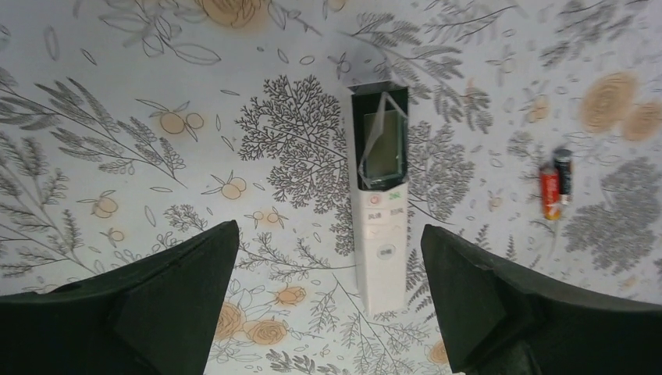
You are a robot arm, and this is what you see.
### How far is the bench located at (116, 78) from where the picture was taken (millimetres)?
155

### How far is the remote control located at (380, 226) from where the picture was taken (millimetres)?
195

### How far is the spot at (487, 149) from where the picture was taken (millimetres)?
217

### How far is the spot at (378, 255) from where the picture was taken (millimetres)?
206

